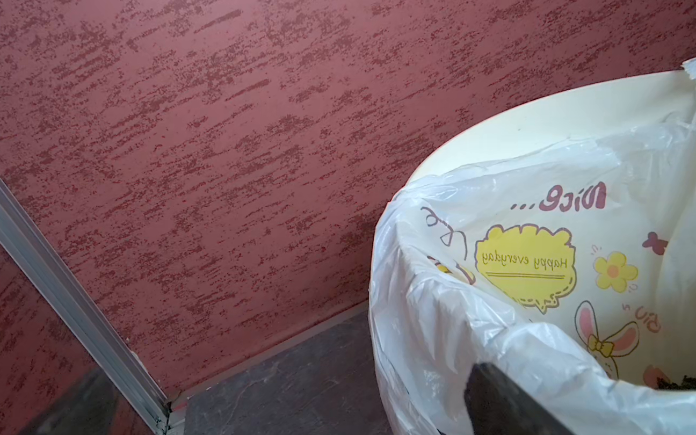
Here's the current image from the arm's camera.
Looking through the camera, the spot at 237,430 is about 0.53 m away.
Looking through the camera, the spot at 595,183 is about 0.33 m away.
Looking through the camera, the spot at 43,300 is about 0.46 m away.
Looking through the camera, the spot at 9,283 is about 0.41 m away.
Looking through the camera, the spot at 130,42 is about 0.39 m away.
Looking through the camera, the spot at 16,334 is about 0.40 m away.
